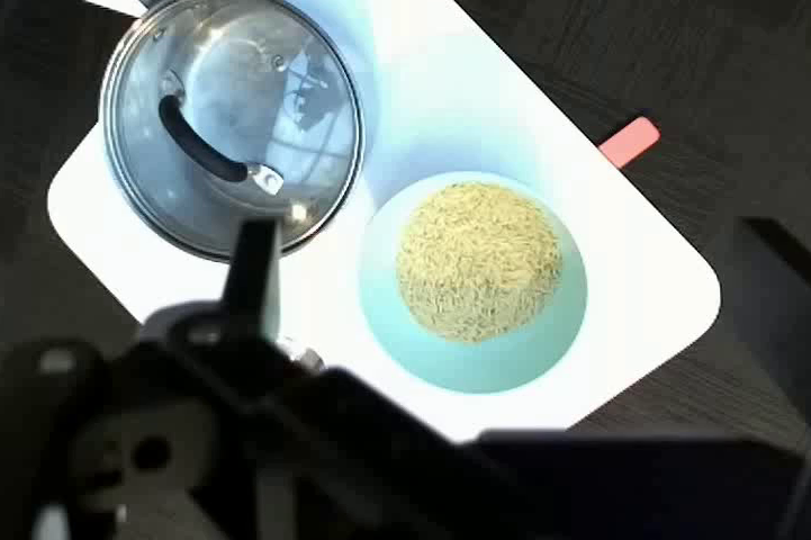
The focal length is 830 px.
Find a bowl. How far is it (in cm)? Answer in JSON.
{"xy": [495, 365], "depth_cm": 54.3}
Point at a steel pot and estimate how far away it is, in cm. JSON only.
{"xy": [230, 95], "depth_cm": 56.6}
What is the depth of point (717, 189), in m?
1.207
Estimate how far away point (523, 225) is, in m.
0.555
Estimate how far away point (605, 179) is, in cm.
56.9
